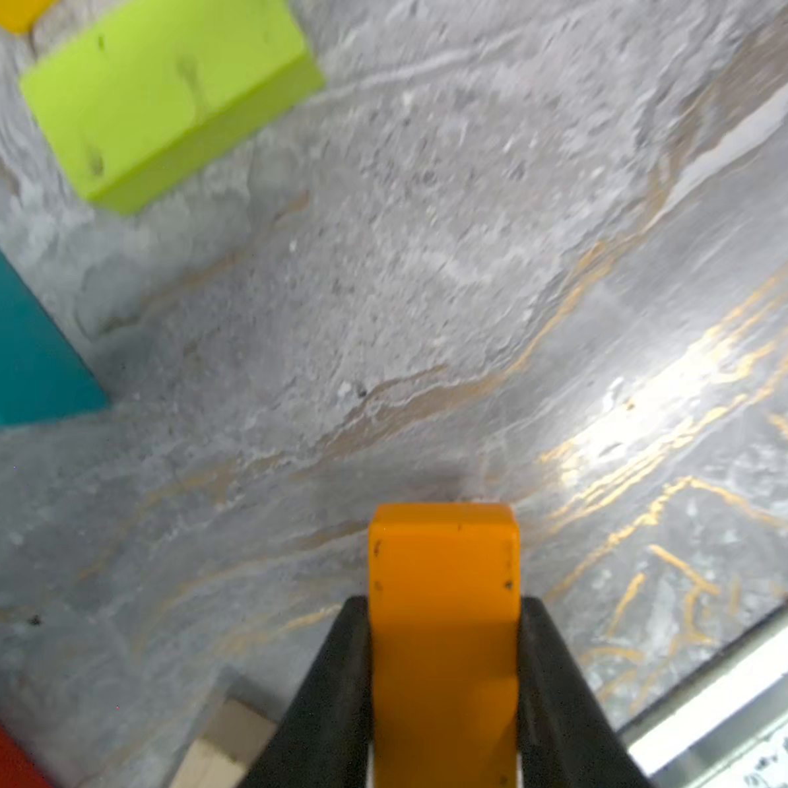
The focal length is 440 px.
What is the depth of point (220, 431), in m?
0.118
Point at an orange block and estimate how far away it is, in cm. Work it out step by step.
Location: (441, 548)
Edges: (372, 647), (517, 647)
Size in pixels = 517 - 372 = 145 px
Physical size ≈ 2.6 cm
Distance from the camera = focal length * physical size / size in pixels = 440 * 2.6 / 145 = 7.9 cm
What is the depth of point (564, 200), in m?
0.110
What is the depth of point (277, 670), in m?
0.122
